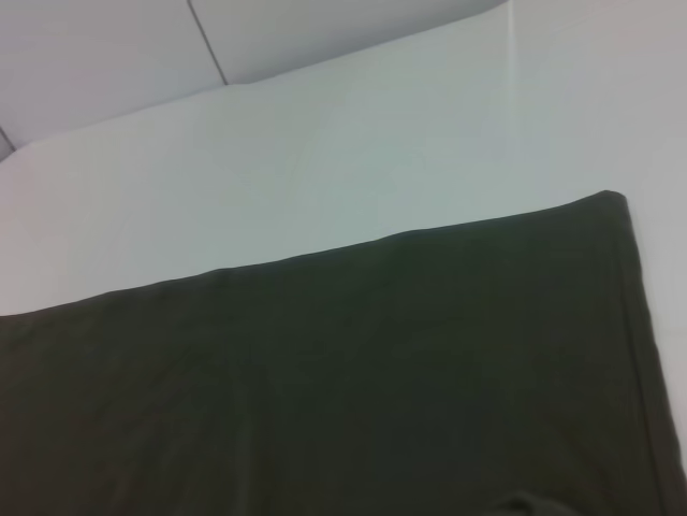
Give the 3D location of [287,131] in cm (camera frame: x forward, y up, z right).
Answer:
(70.5, 13.8, -6.8)

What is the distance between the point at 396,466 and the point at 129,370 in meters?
0.218

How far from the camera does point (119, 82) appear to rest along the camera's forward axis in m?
0.964

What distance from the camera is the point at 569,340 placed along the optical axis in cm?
31.5

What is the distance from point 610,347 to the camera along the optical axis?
0.996 ft

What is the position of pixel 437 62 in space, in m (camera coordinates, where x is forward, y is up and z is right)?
(0.718, 0.215, 0.096)

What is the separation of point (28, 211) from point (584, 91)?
643 mm

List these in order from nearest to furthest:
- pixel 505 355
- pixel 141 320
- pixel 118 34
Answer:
pixel 505 355, pixel 141 320, pixel 118 34

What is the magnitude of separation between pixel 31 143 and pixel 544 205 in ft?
3.014

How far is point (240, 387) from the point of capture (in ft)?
1.224

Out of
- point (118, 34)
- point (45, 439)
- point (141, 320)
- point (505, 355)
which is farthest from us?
point (118, 34)

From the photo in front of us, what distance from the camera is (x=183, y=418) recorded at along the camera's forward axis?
369 mm

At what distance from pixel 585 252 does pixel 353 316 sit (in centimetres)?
13.7

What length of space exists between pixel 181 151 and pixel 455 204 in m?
0.431

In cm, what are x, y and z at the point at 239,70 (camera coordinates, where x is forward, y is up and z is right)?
(92.3, 26.6, -15.5)

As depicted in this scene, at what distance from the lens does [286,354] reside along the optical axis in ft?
1.258

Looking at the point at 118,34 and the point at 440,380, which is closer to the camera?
the point at 440,380

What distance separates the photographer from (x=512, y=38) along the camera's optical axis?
69.8 centimetres

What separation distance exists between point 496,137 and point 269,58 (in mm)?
482

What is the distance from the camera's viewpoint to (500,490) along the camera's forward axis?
0.263 m

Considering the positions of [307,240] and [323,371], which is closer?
[323,371]

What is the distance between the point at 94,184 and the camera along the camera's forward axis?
2.585 ft
